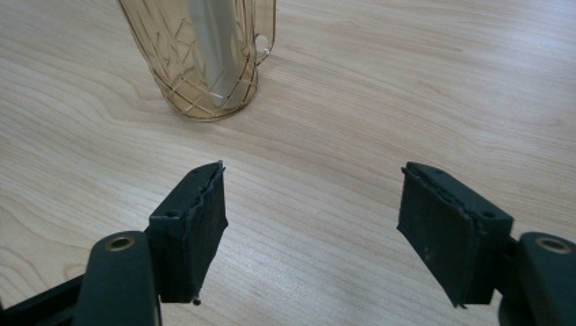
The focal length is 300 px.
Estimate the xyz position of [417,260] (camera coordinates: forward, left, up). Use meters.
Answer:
(0.153, -0.068, -0.051)

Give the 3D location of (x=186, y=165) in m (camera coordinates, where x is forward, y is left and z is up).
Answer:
(0.190, 0.065, -0.001)

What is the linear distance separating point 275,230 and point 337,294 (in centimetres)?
4.6

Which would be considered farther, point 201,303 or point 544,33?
point 544,33

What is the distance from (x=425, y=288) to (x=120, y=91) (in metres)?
0.248

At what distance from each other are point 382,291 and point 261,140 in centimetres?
11.6

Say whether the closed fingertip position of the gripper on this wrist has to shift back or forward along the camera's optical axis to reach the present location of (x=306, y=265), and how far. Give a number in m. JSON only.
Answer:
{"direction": "forward", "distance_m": 0.040}

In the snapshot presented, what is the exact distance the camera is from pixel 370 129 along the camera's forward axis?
0.669ft

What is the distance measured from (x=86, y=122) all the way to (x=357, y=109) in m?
0.197

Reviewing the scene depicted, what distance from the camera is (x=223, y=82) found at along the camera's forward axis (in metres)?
0.188

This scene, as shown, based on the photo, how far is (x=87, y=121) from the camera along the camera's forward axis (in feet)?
0.699

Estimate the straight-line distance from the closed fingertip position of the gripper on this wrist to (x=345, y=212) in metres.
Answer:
0.066

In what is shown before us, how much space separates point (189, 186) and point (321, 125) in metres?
0.138

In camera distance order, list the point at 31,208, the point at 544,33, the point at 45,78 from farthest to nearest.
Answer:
1. the point at 544,33
2. the point at 45,78
3. the point at 31,208

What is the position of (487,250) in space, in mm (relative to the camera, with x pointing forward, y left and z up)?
(68, -46, -20)

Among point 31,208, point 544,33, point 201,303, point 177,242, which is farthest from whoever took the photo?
point 544,33

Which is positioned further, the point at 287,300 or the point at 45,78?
the point at 45,78

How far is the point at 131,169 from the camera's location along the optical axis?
7.42 inches

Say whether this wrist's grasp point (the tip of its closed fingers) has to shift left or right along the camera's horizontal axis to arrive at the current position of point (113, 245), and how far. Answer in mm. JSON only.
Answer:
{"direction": "left", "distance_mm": 48}

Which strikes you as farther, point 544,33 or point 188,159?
point 544,33

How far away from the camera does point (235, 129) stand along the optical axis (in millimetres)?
206

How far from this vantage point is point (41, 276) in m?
0.151

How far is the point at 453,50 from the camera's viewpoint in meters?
0.254

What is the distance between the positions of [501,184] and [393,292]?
10.0cm

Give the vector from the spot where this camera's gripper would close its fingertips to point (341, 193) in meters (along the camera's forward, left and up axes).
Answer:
(0.064, -0.024, -0.012)

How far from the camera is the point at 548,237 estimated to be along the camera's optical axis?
0.065 m

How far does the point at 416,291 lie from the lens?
0.145m
